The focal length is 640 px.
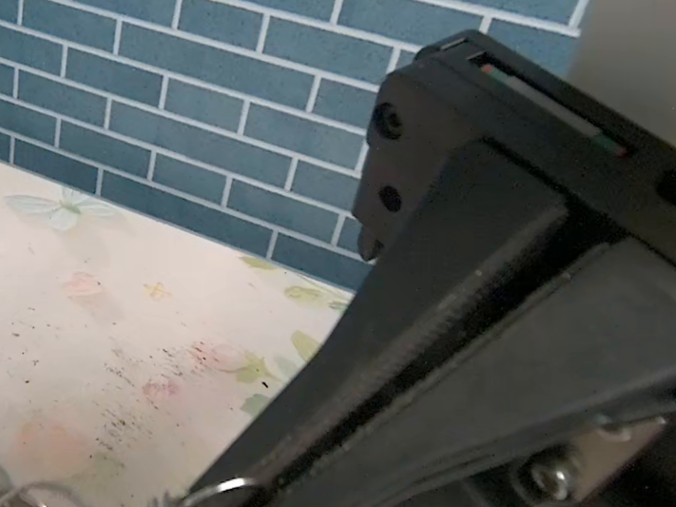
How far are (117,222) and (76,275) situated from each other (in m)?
0.114

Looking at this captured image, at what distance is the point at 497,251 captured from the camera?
10.3cm

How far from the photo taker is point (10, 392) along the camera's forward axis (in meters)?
0.385

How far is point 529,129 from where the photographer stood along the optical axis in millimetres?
119

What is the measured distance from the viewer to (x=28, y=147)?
709mm

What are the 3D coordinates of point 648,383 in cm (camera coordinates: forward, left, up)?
(9.4, -3.5, -1.5)

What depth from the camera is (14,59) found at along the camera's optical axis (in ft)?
2.186

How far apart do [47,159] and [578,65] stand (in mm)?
706

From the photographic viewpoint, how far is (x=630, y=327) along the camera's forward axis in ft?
0.316

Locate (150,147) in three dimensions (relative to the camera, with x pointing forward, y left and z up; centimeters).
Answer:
(69.0, 21.1, 10.9)

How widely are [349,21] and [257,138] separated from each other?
141 millimetres

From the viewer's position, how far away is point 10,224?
0.548 m

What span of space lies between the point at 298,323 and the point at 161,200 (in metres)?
0.245

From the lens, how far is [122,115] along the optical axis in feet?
2.225

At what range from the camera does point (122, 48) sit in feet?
2.125

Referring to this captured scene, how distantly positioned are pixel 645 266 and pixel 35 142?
0.735 meters

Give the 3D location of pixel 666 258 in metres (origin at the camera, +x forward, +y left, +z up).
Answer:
(0.103, -0.041, 0.000)
